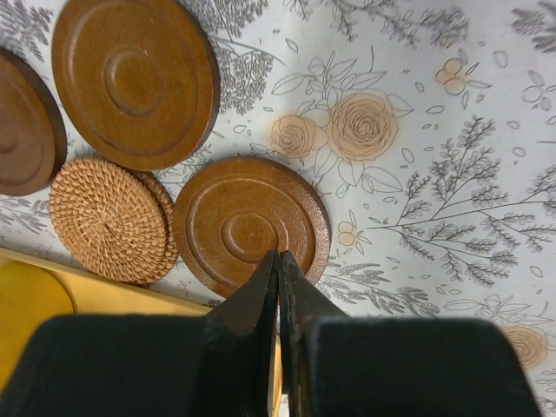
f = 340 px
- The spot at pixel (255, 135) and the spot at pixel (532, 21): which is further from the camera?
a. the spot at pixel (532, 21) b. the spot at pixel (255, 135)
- b. the spot at pixel (255, 135)
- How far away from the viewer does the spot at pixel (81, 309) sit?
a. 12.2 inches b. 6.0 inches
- a. 12.2 inches
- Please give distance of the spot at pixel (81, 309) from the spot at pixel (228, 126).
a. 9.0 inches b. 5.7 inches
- a. 9.0 inches
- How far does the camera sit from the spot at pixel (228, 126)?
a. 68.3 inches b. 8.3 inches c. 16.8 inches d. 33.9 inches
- b. 8.3 inches
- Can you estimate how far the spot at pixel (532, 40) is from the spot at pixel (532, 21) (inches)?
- 0.3 inches
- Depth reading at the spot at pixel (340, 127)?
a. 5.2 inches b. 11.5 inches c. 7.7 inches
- c. 7.7 inches
